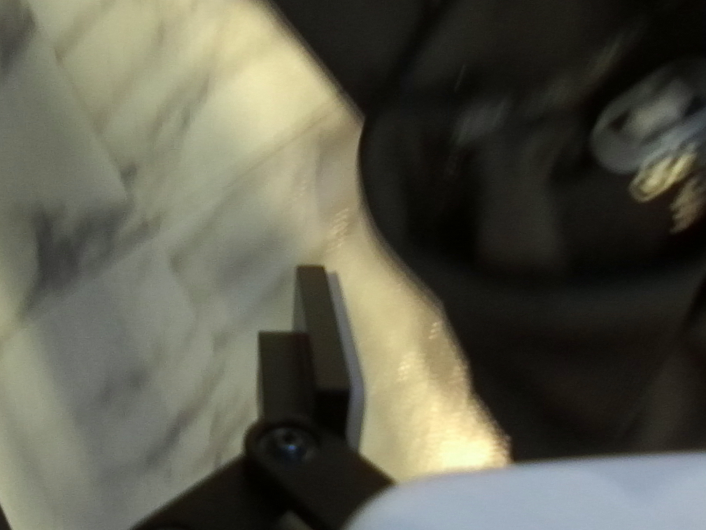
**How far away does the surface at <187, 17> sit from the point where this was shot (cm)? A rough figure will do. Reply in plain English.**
Estimated at 35 centimeters.

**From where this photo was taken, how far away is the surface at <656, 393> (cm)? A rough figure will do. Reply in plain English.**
That's 26 centimeters.

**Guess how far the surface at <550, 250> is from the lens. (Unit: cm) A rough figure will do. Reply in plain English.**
Roughly 26 centimeters.

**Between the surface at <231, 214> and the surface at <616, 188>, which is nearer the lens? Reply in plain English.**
That's the surface at <616, 188>.

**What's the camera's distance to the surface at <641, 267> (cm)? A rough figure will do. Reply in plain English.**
I'd say 25 centimeters.

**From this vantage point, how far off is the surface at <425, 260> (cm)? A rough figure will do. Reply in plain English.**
Around 27 centimeters.

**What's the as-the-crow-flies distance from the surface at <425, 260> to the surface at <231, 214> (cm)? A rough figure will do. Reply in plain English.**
Looks like 11 centimeters.

